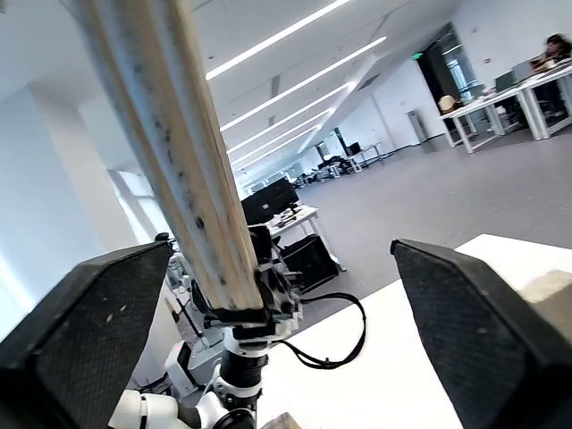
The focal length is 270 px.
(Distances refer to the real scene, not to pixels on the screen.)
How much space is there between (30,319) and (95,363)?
0.017 meters

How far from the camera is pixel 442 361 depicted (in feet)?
0.234

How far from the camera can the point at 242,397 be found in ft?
1.134

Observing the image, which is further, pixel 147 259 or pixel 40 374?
pixel 147 259

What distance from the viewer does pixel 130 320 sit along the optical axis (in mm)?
74

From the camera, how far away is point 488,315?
5.4 centimetres

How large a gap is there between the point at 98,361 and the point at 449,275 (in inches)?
3.33

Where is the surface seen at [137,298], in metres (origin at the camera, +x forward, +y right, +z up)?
(0.078, -0.042, -0.019)

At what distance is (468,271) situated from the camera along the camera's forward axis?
6.3 centimetres

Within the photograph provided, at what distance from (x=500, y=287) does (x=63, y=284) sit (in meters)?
0.096

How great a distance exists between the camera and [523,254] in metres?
0.566

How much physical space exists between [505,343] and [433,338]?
0.088ft

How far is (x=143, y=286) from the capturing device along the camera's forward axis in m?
0.081

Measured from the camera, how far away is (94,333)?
2.38 inches

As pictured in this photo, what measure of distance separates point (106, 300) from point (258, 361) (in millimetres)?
309

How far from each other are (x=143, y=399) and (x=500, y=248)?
75.4 cm

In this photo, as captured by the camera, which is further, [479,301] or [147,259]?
[147,259]

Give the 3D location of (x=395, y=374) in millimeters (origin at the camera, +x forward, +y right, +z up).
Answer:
(464, 190, -246)

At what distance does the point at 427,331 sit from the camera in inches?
3.09

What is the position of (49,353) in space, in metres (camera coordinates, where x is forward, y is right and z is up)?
(0.049, -0.042, -0.022)
